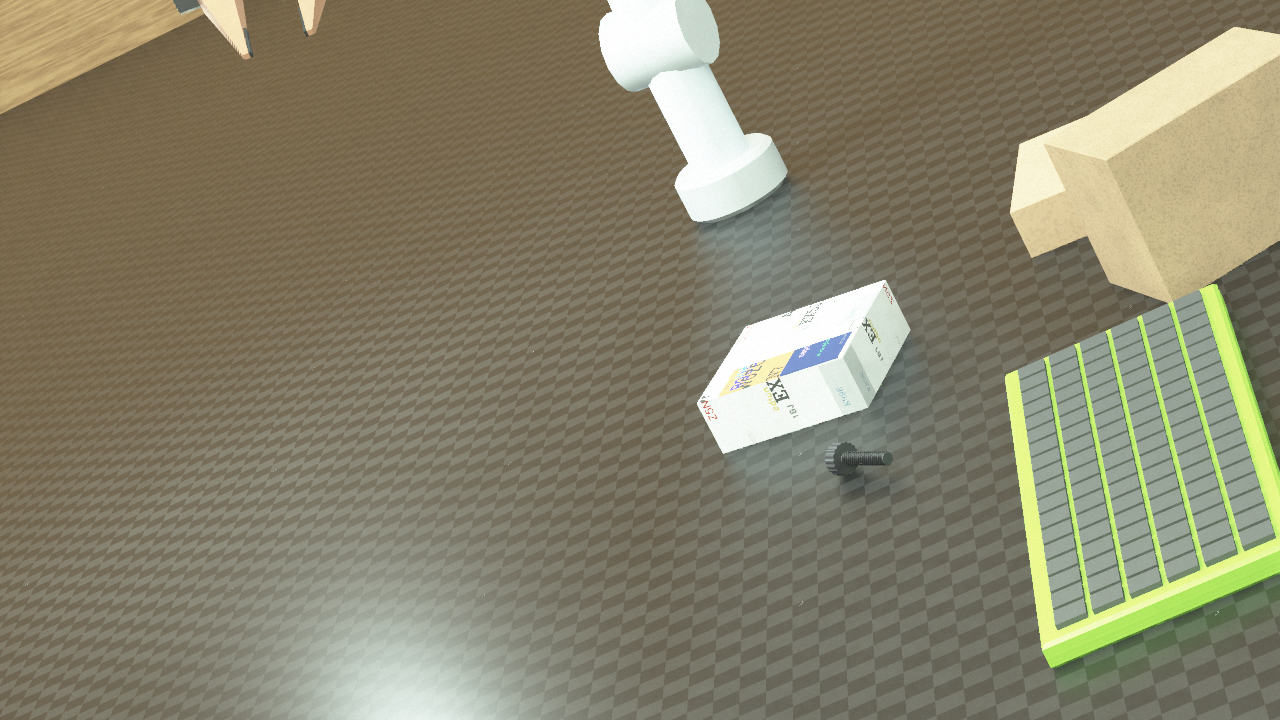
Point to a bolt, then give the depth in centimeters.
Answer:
[850,458], 193.7 centimeters

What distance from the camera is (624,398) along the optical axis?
2261 millimetres

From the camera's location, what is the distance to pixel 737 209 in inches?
98.87

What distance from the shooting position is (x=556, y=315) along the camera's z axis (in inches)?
98.64

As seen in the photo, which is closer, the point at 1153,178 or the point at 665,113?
the point at 1153,178

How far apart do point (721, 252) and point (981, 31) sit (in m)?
0.336

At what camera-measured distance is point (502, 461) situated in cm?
226.4

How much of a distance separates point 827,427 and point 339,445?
1.806ft

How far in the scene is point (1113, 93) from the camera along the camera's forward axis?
2.348m

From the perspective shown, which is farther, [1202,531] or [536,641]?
[536,641]

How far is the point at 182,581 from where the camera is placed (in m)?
2.361

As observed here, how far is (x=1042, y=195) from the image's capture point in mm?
2115

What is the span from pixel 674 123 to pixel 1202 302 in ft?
2.332

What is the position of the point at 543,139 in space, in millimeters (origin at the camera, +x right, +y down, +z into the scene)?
(-85, -195, 3005)

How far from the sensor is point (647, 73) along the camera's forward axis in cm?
249.6

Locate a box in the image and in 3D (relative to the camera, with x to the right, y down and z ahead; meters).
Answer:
(805, 367), at (0.099, 0.004, 2.029)

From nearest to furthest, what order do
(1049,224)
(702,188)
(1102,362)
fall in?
(1102,362), (1049,224), (702,188)

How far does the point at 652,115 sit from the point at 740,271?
1.750 feet

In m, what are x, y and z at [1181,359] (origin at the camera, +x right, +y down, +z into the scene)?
(0.290, 0.000, 1.821)
